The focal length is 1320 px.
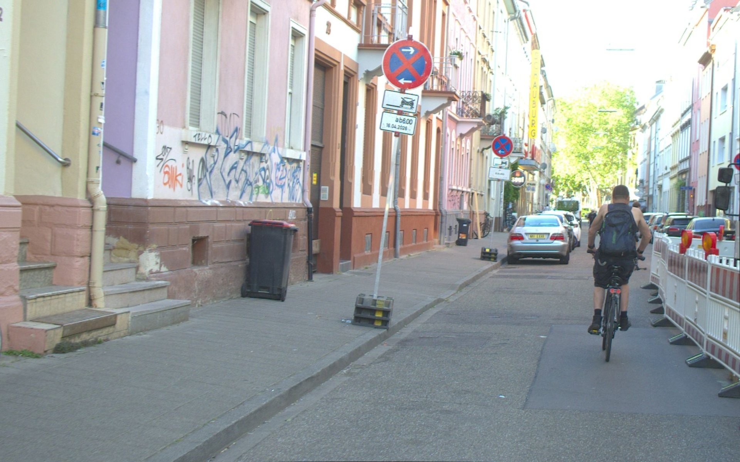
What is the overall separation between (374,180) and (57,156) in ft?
54.9

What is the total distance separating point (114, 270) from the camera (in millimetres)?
12568

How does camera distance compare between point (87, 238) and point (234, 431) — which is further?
point (87, 238)

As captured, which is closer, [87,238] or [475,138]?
[87,238]

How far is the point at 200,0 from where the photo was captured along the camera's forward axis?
14998 millimetres

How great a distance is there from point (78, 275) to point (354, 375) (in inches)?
103

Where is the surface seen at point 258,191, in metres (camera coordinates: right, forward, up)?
(-1.49, 18.00, 0.47)

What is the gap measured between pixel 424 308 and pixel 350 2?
8.16 meters

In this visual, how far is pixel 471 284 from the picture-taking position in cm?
2447

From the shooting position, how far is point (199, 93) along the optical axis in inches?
604

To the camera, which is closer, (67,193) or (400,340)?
(67,193)

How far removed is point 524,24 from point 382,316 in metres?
62.1

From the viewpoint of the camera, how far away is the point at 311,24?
20800 mm

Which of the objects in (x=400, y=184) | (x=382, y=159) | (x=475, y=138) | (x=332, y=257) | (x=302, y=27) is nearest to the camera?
(x=302, y=27)

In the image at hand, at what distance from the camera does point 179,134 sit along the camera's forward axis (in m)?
14.5

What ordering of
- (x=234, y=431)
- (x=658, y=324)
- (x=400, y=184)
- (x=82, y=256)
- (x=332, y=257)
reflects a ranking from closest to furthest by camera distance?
(x=234, y=431), (x=82, y=256), (x=658, y=324), (x=332, y=257), (x=400, y=184)

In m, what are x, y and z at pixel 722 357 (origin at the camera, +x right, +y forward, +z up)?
(3.47, 12.90, -1.28)

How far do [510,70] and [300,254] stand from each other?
49.3m

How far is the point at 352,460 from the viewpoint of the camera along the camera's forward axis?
7751mm

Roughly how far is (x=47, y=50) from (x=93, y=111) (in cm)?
70

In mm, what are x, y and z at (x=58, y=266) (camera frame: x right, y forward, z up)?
(-2745, 11739, -354)

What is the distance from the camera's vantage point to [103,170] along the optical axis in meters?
12.0

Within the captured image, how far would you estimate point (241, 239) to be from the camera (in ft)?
55.7
